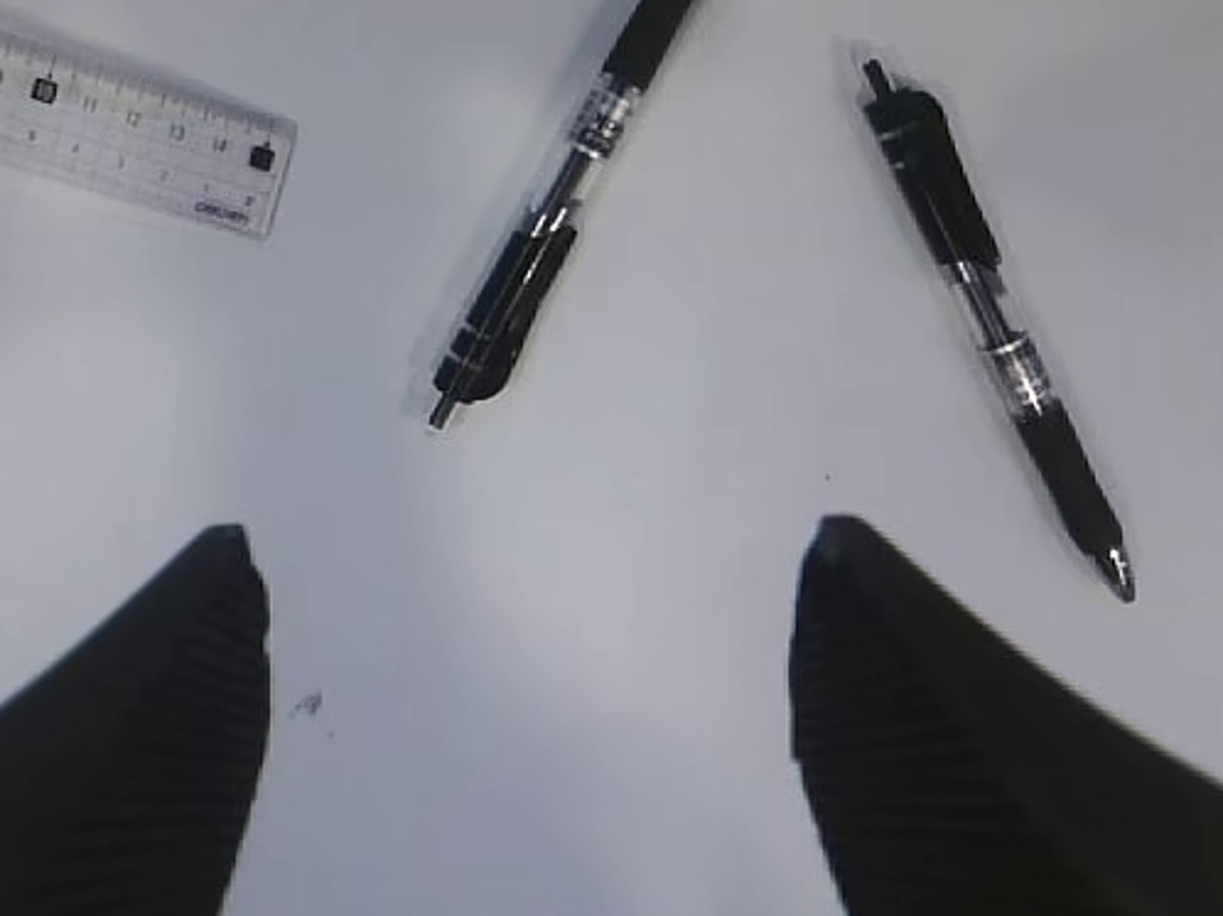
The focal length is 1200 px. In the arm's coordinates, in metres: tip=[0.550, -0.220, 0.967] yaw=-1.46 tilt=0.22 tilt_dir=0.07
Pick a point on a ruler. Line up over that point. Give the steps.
Ruler: at (42, 104)
Going straight down, the gripper lands at: (502, 267)
Offset right in the image ≈ -0.106 m
Offset up in the image ≈ 0.037 m
Image right, in the arm's axes = (cos(yaw), sin(yaw)) = (cos(-1.46), sin(-1.46)) = (0.111, -0.994)
Image up, in the arm's axes = (-sin(yaw), cos(yaw)) = (0.994, 0.111)
Move = offset right × image right + offset up × image up = -0.106 × (0.111, -0.994) + 0.037 × (0.994, 0.111) = (0.025, 0.109) m
Goal = tip + move = (0.550, -0.220) + (0.025, 0.109) = (0.575, -0.111) m
Distance to move = √(0.025² + 0.109²) = 0.112 m
Already lined up (within 0.02 m)? 0.112 ≥ 0.02, so no
